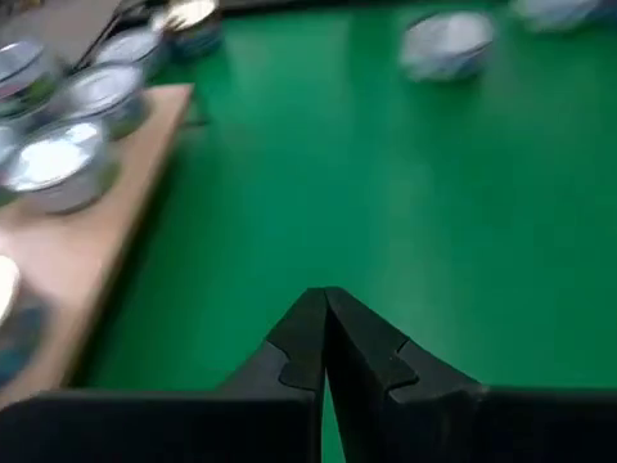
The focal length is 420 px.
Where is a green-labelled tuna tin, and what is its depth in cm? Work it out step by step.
Position in the image: (102, 91)
Endpoints: (67, 102), (148, 102)
Apparent size = 148 - 67 = 81 px
Physical size ≈ 7.7 cm
Depth = focal length · physical size / apparent size = 420 · 7.7 / 81 = 39.9 cm
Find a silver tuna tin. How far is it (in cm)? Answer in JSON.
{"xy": [10, 77], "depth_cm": 36.3}
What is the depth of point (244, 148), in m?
0.416
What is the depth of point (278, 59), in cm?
50.1
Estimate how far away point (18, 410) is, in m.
0.034
